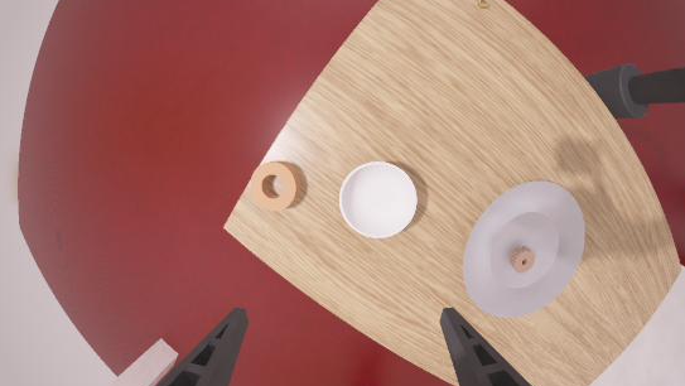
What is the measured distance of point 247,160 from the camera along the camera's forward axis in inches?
52.75

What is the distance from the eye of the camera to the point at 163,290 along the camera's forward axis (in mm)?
1651

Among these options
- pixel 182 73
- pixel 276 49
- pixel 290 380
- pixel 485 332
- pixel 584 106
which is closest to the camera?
pixel 584 106

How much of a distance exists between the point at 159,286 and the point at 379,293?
78.95 inches

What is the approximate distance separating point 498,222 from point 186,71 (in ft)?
5.510

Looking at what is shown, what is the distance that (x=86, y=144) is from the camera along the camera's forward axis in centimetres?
157.6

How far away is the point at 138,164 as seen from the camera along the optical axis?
58.44 inches

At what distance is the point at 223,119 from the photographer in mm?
1321

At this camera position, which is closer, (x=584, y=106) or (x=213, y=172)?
(x=584, y=106)

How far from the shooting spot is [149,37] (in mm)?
1309

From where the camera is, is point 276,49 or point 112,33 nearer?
point 276,49

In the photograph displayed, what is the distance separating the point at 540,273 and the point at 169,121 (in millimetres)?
1800

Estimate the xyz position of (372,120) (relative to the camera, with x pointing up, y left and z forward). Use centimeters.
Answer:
(9.0, -3.8, 33.0)

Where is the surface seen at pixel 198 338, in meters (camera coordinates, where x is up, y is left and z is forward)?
(-1.117, 1.105, 1.682)

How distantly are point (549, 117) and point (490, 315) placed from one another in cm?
30.5

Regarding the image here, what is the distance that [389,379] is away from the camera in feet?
4.799

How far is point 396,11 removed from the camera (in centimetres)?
29.7

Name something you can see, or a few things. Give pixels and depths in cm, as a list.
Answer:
- plate [531, 227]: 31.4 cm
- gear [521, 259]: 30.8 cm
- bowl [377, 199]: 34.3 cm
